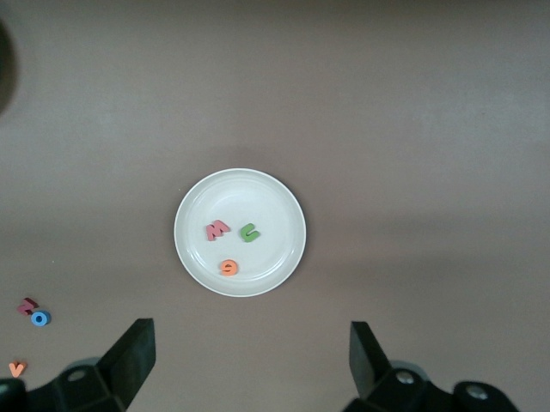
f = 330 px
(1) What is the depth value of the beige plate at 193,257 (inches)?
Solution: 20.4 inches
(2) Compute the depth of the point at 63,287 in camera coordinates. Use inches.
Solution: 21.2 inches
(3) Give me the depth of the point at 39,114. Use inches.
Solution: 19.7 inches
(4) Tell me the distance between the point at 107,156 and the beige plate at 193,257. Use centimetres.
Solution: 20.5 centimetres
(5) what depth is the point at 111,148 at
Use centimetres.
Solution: 50.7 centimetres
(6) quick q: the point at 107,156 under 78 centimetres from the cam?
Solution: yes
